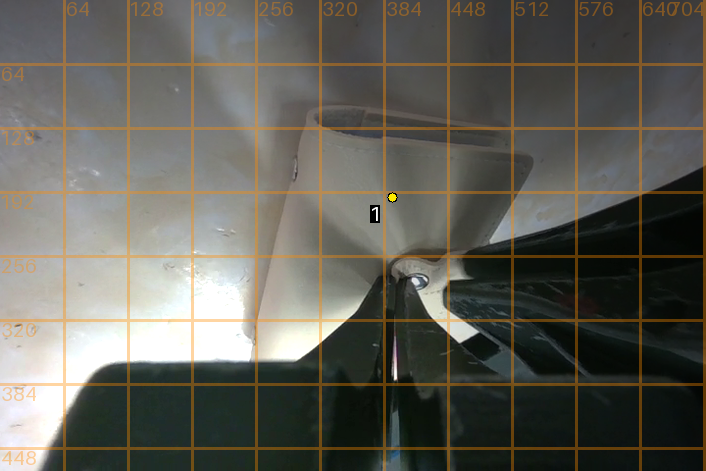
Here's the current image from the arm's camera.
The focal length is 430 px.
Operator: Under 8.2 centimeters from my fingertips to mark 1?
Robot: Yes.
